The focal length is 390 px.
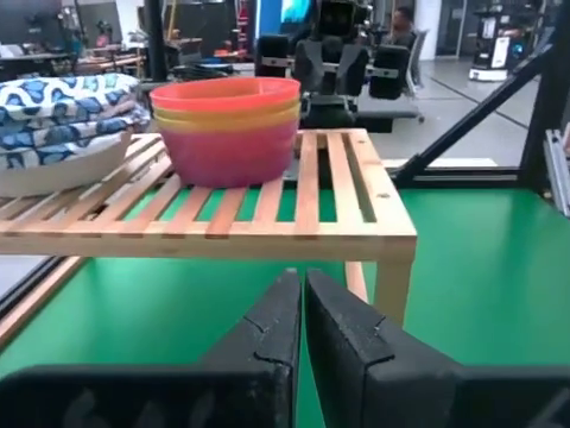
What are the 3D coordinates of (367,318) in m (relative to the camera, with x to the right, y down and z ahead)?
(0.016, 0.020, 0.075)

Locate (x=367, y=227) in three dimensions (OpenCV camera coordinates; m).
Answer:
(0.049, 0.008, 0.231)

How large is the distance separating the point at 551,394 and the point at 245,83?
1.143ft

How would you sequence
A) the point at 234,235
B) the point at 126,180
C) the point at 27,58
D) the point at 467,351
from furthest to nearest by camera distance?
1. the point at 27,58
2. the point at 467,351
3. the point at 126,180
4. the point at 234,235

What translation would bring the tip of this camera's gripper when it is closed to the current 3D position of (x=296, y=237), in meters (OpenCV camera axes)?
(0.001, -0.007, 0.117)

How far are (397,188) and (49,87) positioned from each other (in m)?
0.580

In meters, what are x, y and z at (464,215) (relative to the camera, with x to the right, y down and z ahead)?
(0.278, 0.003, 0.608)

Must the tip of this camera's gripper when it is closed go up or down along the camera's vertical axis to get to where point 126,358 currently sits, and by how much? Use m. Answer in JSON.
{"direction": "down", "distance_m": 0.119}

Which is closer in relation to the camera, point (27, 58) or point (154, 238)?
point (154, 238)

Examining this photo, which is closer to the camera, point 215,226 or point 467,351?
point 215,226

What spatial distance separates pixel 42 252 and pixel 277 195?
16.5 cm

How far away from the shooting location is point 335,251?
0.226 metres

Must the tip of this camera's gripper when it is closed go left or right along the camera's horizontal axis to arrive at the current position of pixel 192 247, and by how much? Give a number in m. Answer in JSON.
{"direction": "left", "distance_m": 0.061}

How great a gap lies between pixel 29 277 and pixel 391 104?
967 millimetres

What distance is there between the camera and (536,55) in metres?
0.622

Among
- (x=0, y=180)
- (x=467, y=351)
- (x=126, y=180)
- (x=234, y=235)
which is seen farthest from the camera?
(x=467, y=351)

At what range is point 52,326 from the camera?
1.315 ft

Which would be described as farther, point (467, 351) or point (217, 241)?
point (467, 351)

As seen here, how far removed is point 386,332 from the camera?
0.070 meters

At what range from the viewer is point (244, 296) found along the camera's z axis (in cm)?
44.3

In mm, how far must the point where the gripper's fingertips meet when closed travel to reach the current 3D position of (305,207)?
154

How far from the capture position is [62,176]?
0.281m

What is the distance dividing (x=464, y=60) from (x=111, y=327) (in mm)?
5560

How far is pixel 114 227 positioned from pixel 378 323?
0.694 ft

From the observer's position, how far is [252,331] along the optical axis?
69 millimetres

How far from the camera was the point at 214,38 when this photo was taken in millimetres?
3754

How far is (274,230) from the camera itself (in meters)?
0.233
